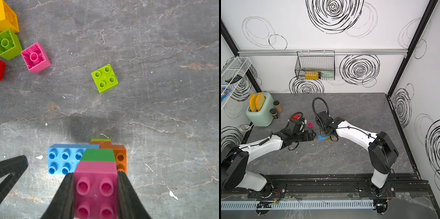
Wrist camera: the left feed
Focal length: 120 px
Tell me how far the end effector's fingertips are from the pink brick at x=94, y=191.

0.5 inches, roughly.

